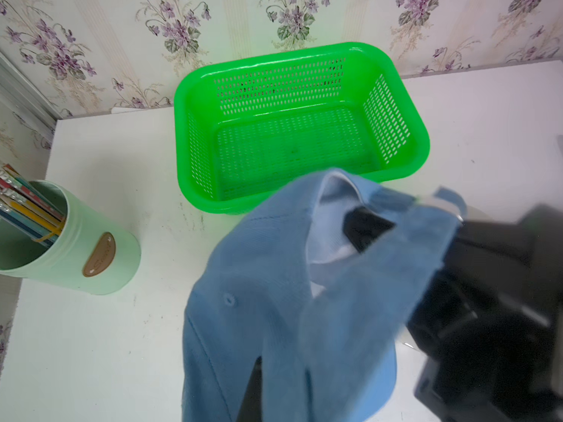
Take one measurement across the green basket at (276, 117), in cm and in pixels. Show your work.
Real size ~ 37.3 cm
Opposite edges: (176, 148), (412, 101)
Apparent size = sqrt((412 - 176)**2 + (148 - 101)**2) = 241 px
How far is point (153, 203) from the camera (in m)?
0.459
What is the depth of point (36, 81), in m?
0.499
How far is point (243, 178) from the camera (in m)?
0.469
